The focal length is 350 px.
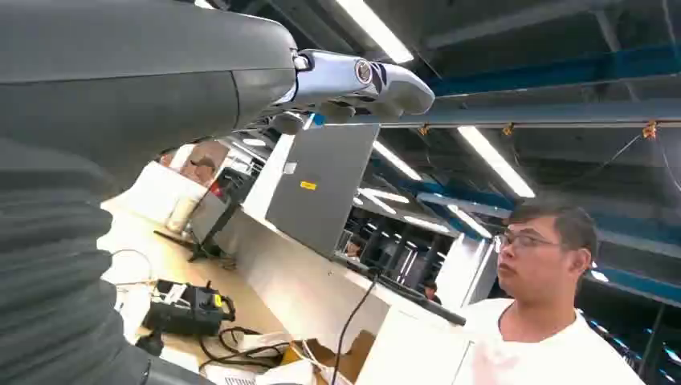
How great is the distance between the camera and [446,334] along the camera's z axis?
50.6 cm
